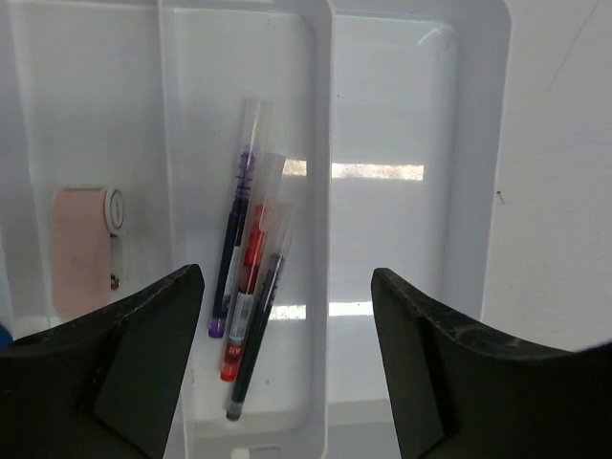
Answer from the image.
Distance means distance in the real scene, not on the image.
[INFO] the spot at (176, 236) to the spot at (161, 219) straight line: 13 millimetres.
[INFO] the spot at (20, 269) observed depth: 196 millimetres.
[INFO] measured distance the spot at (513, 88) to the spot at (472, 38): 43 millimetres.
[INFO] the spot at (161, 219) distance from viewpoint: 213 millimetres.
